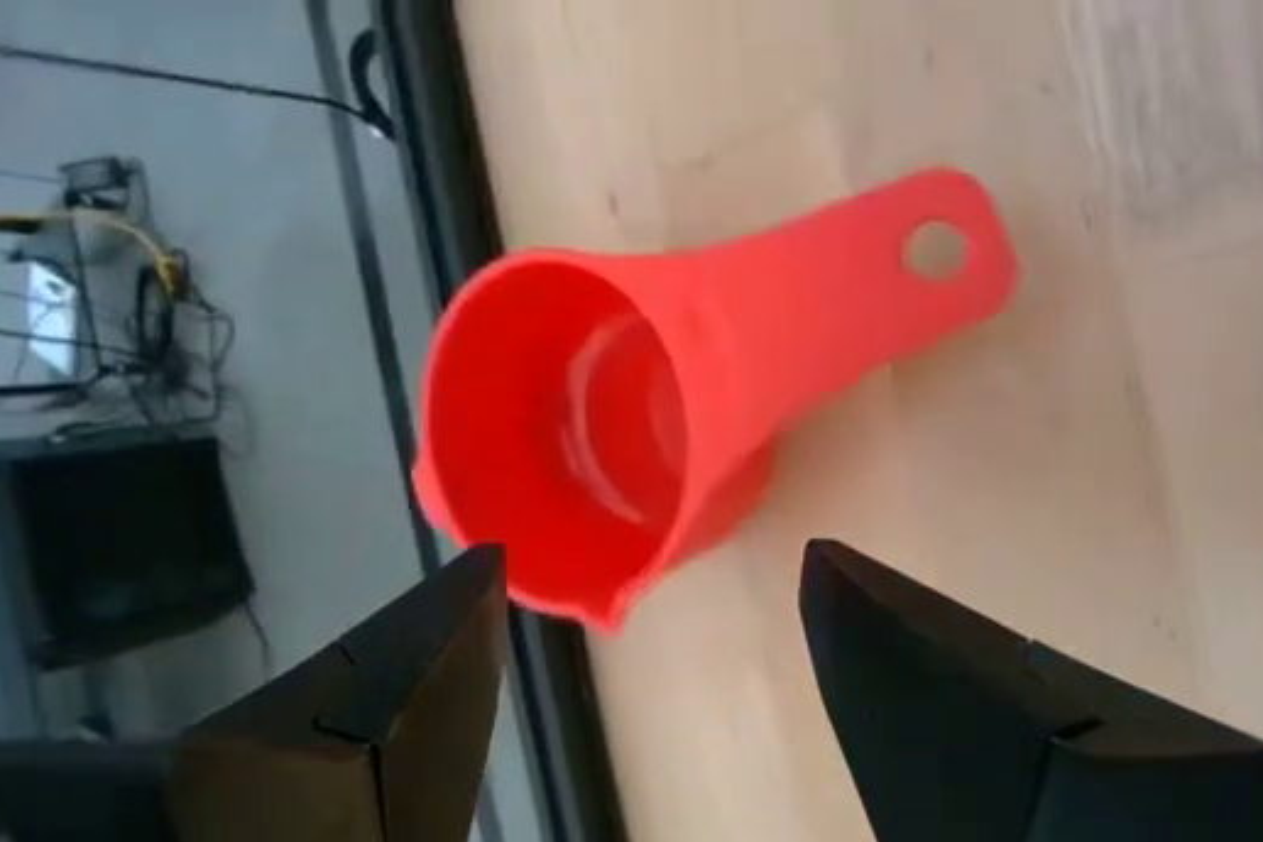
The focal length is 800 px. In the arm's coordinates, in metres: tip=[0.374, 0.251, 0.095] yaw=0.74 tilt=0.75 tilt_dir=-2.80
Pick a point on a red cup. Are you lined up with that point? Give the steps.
Red cup: at (635, 454)
Spot straight below the gripper: (907, 504)
Offset right in the image ≈ -0.069 m
Offset up in the image ≈ 0.009 m
Image right, in the arm's axes = (cos(yaw), sin(yaw)) = (cos(0.74), sin(0.74)) = (0.738, 0.674)
Image up, in the arm's axes = (-sin(yaw), cos(yaw)) = (-0.674, 0.738)
Move = offset right × image right + offset up × image up = -0.069 × (0.738, 0.674) + 0.009 × (-0.674, 0.738) = (-0.057, -0.040) m
Goal = tip + move = (0.374, 0.251) + (-0.057, -0.040) = (0.317, 0.211) m
Length of the move = √((-0.057)² + (-0.040)²) = 0.070 m
Lined up (within 0.02 m)? 0.070 ≥ 0.02, so no
